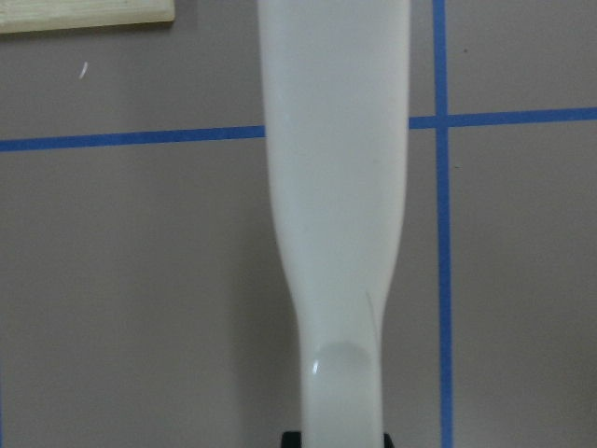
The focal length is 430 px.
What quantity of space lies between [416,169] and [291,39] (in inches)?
9.44

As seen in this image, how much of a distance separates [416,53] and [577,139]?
5.92 inches

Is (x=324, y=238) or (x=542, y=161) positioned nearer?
(x=324, y=238)

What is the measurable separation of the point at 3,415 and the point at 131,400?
0.382 ft

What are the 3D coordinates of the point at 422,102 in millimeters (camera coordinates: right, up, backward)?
(102, 100, -358)

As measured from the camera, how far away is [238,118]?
36.4 centimetres

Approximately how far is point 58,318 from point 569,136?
1.512 ft

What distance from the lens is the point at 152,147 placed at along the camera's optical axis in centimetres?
36.9

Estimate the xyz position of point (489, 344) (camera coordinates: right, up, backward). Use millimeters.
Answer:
(159, -103, -362)

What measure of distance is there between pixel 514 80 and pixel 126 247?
35.5 cm

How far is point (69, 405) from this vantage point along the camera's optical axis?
380 mm

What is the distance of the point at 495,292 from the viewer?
14.21 inches

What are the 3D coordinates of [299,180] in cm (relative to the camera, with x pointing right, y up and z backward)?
(0.0, 1.4, -14.6)

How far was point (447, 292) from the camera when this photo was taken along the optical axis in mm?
362

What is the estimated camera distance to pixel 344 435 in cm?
13.3

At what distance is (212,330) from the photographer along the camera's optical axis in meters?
0.372

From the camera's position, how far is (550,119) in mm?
354

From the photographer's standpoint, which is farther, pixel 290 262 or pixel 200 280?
pixel 200 280

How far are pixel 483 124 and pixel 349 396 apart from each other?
29.1 centimetres

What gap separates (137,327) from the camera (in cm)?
37.5
